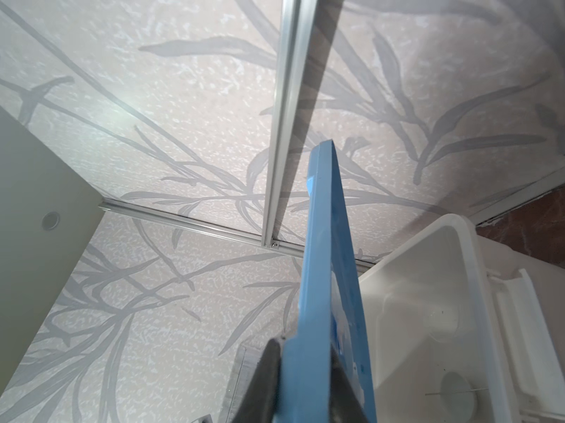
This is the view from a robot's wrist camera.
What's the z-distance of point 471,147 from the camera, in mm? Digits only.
335
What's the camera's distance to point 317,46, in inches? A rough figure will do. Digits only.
11
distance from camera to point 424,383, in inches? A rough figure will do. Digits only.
17
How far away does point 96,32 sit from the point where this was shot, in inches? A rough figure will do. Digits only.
13
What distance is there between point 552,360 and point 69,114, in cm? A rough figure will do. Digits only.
74
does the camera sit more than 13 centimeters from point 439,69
Yes
